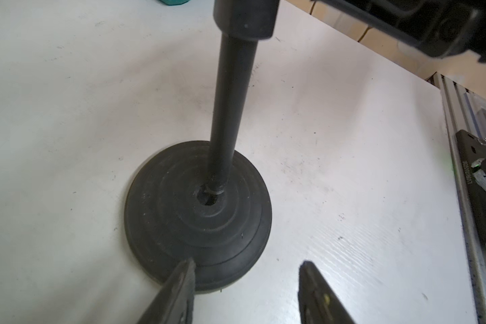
Input: The pole near x=229, y=100 sideways from the fingers: how far in centimeters? Format: JSON Positive means left.
Output: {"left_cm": 0.9}
Input: Robot self-check: advance 2 centimetres in gripper direction; still short of the pole near x=229, y=100? Format: JSON
Output: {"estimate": true}
Input: The pole near x=229, y=100 - up or down from the gripper axis in the wrist image? Format: JSON
Output: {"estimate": "up"}
